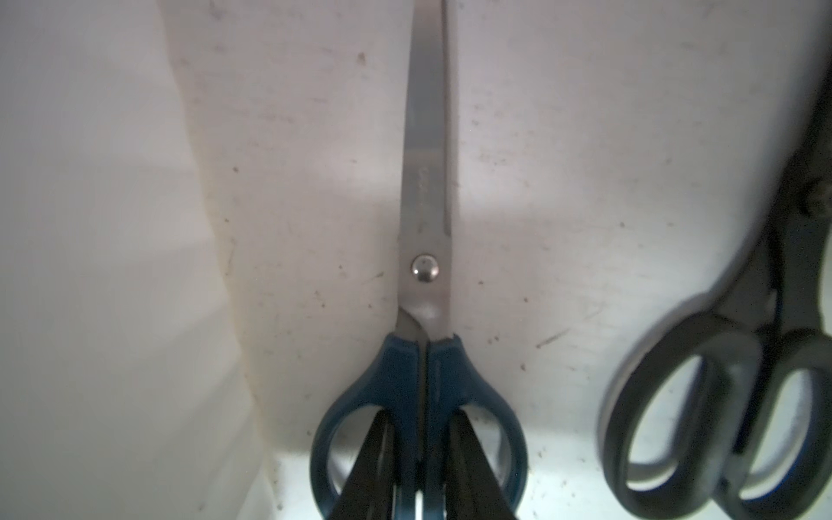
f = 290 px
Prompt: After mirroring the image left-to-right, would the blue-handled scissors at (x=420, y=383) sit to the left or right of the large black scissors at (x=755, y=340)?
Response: right

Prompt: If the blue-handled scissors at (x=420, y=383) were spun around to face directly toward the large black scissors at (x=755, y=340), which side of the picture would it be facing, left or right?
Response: right

